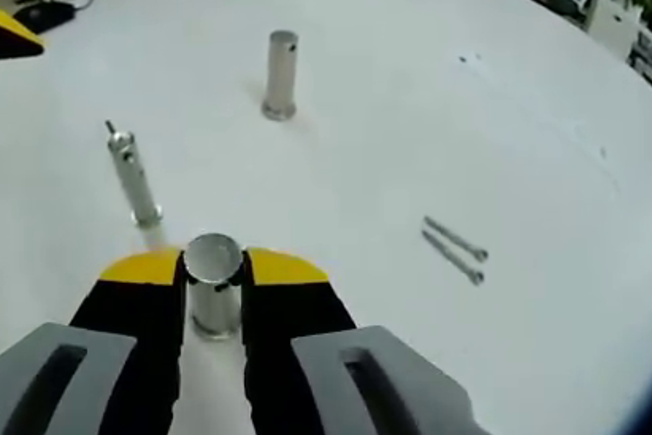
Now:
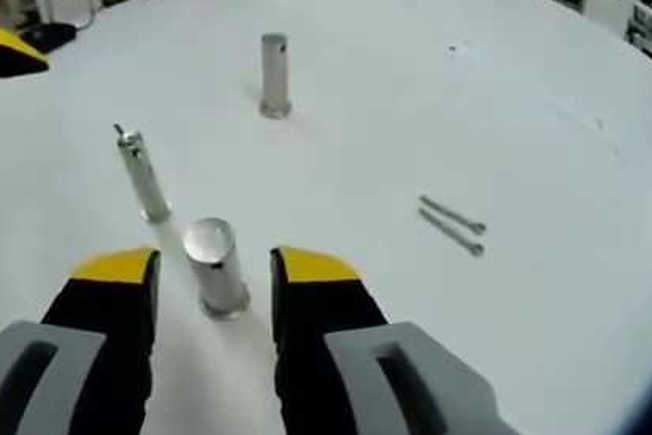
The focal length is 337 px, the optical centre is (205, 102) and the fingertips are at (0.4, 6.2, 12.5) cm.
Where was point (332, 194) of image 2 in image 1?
[333, 208]
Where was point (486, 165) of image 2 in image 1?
[490, 188]
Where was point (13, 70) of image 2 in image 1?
[5, 52]
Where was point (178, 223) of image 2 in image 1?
[167, 229]
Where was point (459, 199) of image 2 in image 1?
[461, 220]
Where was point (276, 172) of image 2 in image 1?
[276, 179]
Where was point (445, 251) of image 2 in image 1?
[447, 277]
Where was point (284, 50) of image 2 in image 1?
[294, 49]
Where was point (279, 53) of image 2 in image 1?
[289, 52]
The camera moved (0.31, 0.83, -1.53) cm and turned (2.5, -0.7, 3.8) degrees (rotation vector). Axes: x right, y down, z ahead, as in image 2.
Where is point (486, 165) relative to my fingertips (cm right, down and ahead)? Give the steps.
Match in image 1: (490, 188)
Lens distortion: too large to triangulate
Depth ≈ 18.2 cm
Right of the camera ≈ 20.9 cm
Down from the camera ≈ 4.7 cm
From the fingertips = (right, down, depth) - fingertips = (20.9, 4.7, 18.2) - (0.4, 6.2, 12.5) = (20.5, -1.5, 5.7) cm
Would closing now pinch that exact spot? no
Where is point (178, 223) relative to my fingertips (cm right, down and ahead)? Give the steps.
Match in image 1: (167, 229)
Lens distortion: small
With the camera's turn undone = (167, 229) rotated by (-2.5, 0.7, -3.8) degrees = (180, 248)
Parallax in y = 248 - 223 = 25 px
Pixels from centre = 248 - 102 = 146 px
Depth = (focal length × move down - pixels from centre × move ahead) / parallax = (337 × 0.83 - 146 × (-1.53)) / 25 = (279.71 - (-223.38)) / 25 = 503.09 / 25 = 20.1 cm
Right of the camera ≈ -1.7 cm
Down from the camera ≈ 7.5 cm
From the fingertips = (right, down, depth) - fingertips = (-1.7, 7.5, 20.1) - (0.4, 6.2, 12.5) = (-2.1, 1.3, 7.6) cm
Would closing now pinch that exact spot? no
